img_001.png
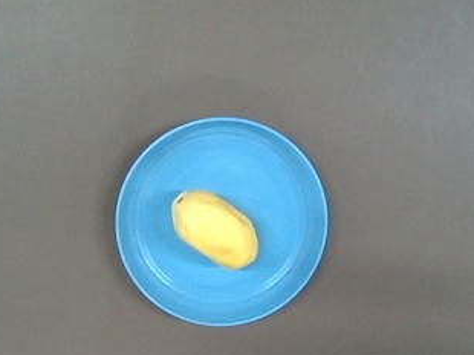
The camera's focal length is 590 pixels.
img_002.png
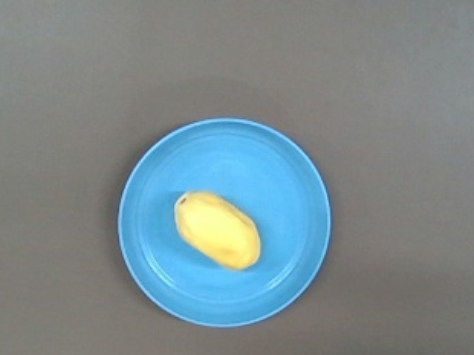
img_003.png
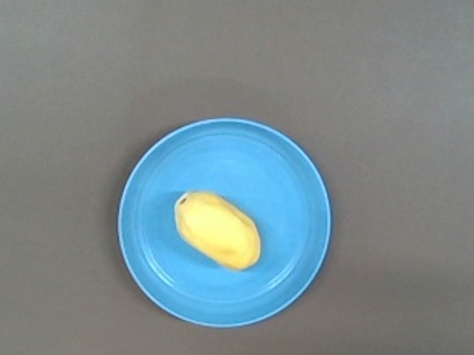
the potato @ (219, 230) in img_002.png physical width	0.050 metres
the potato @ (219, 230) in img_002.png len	0.087 metres
